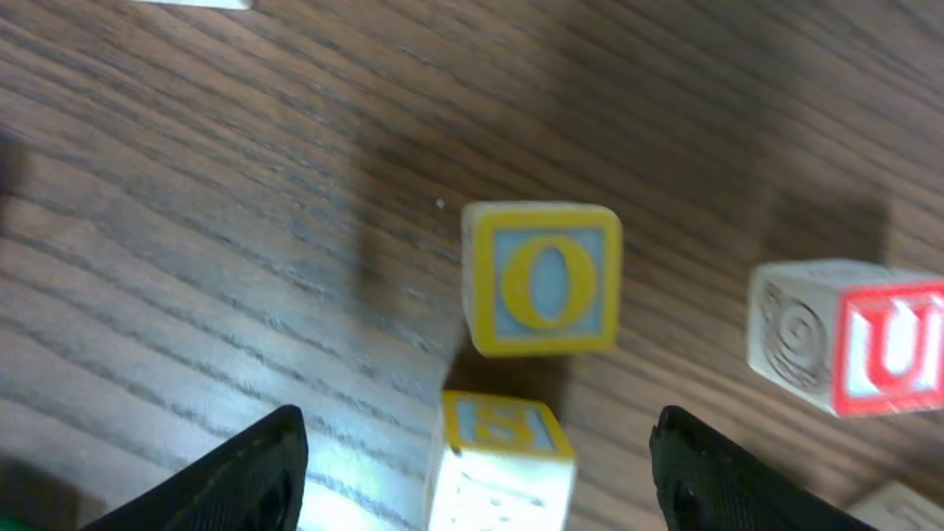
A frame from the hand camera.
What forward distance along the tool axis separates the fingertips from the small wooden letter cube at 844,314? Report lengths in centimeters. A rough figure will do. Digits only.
2

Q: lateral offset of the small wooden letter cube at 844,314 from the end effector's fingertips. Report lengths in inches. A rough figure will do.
right 3

